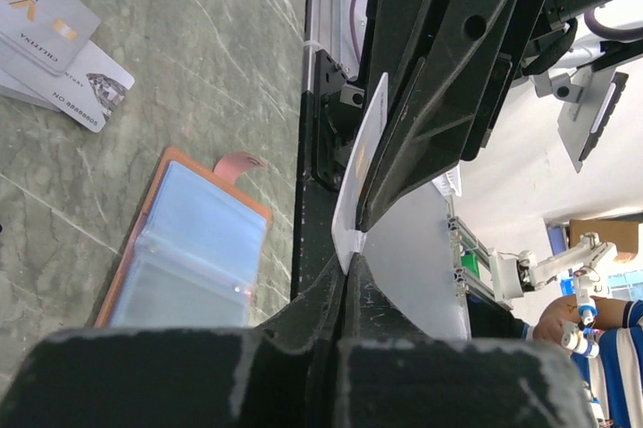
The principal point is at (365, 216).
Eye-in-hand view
(1) Determine where the thin credit card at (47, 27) lies with respect to the gripper's fingertips, reporting x, y, z in centimeters with camera axes x right, y down, z forward.
Solution: [-17.5, -12.5, 6.8]
